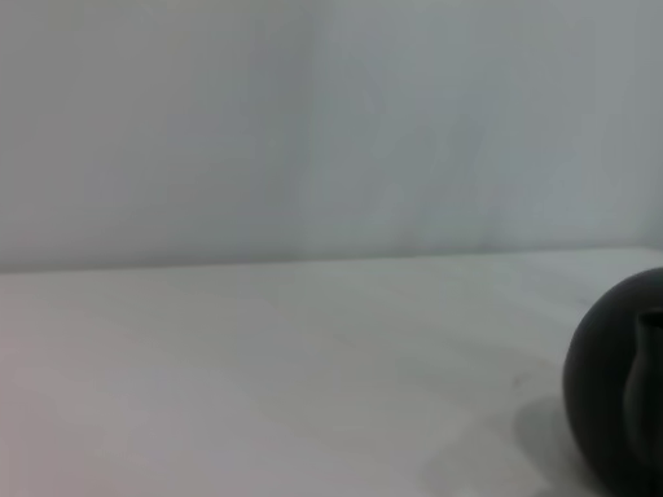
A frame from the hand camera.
Query: 20 cm — is the pale wall at (308, 92) closer than that to the camera? Reply YES or NO.
Result: NO
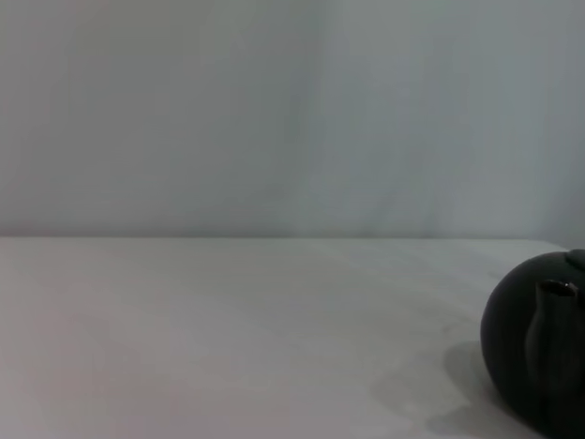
Query: 16 cm — is the bench at (224, 333) closer than that to the camera? Reply YES or NO.
Result: NO
